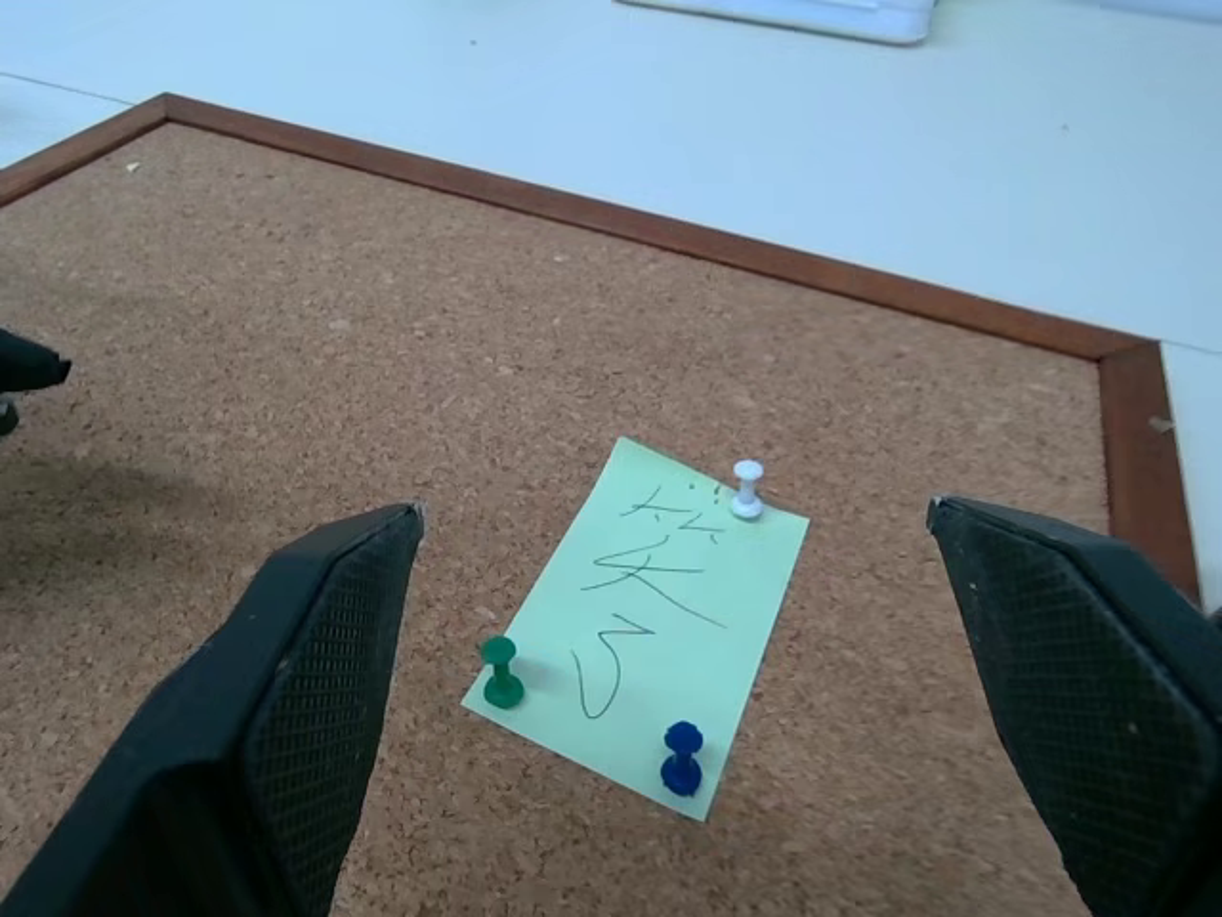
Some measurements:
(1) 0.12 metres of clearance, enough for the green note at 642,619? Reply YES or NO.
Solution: YES
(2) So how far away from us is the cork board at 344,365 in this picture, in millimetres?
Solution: 209
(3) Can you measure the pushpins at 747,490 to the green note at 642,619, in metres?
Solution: 0.039
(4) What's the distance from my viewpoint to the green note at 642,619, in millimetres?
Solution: 158
